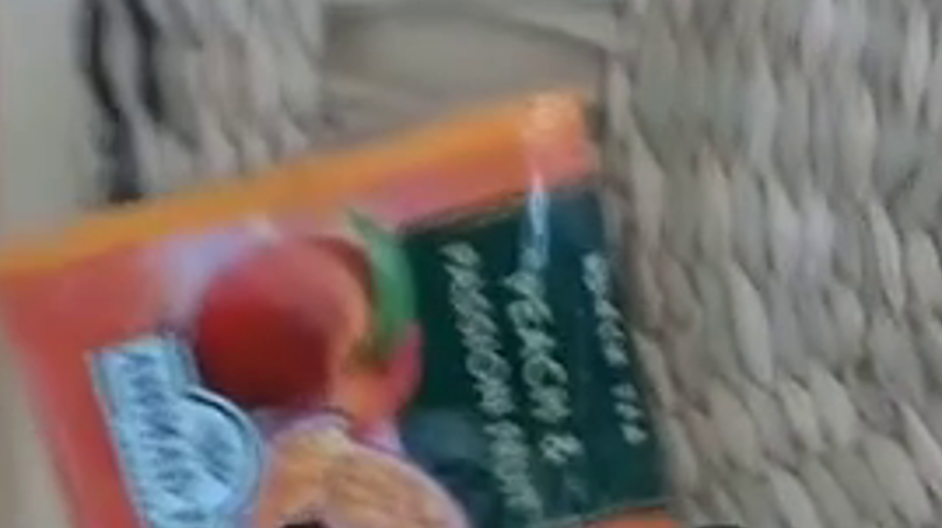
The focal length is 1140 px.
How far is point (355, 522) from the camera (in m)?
0.145
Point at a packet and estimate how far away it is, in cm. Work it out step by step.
Location: (323, 340)
Edge pixels: (61, 475), (627, 343)
Size in pixels = √((627 − 61)² + (475 − 343)²) = 581 px
Physical size ≈ 7.5 cm
Distance = focal length × physical size ÷ size in pixels = 1140 × 7.5 ÷ 581 = 14.7 cm
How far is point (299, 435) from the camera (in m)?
0.143
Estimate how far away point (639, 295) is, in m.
0.143
